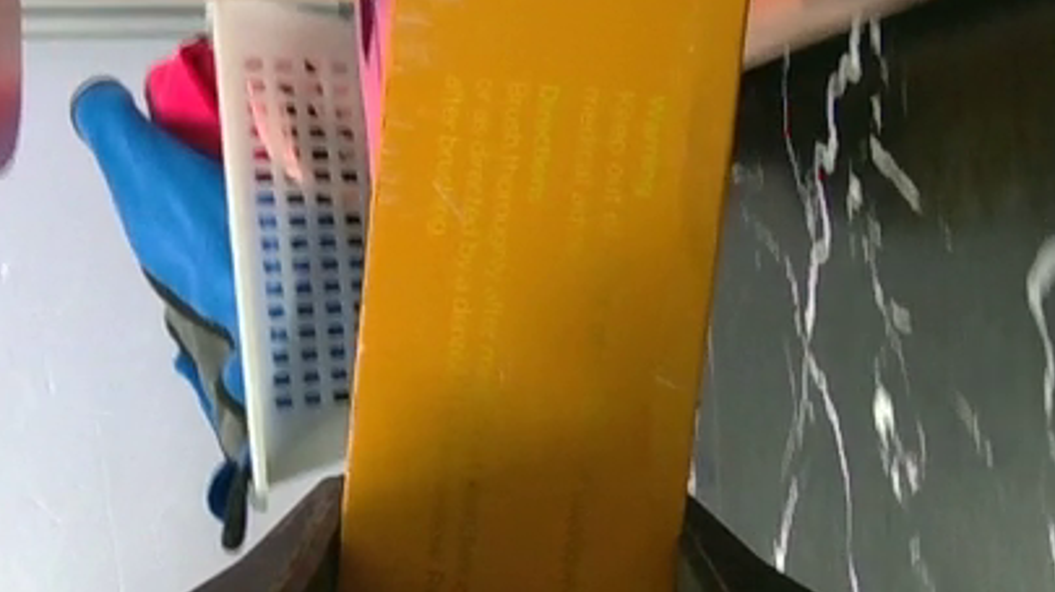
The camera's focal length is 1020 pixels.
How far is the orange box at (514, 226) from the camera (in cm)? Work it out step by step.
Physical size: about 3.8 cm
Opposite edges: (373, 212), (715, 247)
Size in the image = sqrt((715 - 373)^2 + (247 - 212)^2) = 344 px
Depth = focal length * physical size / size in the image = 1020 * 3.8 / 344 = 11.3 cm
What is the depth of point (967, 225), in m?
0.17
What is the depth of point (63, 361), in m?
0.81
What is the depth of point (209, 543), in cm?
85.4
